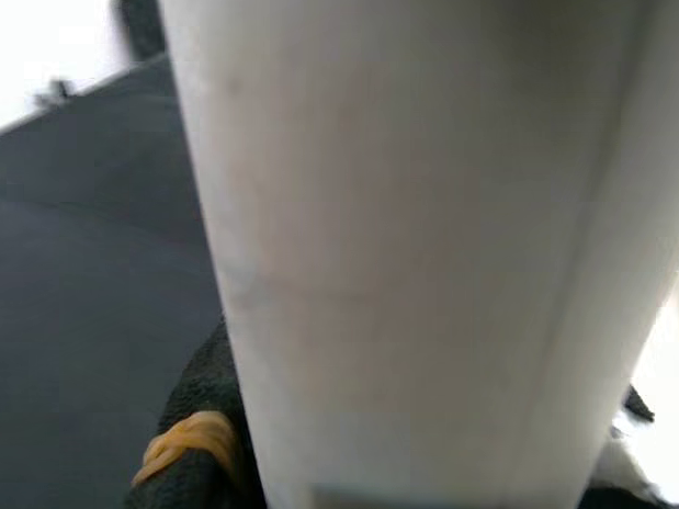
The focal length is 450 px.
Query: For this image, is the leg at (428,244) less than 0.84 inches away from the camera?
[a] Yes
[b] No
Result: [b] No
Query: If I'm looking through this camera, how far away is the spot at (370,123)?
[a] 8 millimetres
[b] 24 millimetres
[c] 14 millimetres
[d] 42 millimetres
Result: [d] 42 millimetres
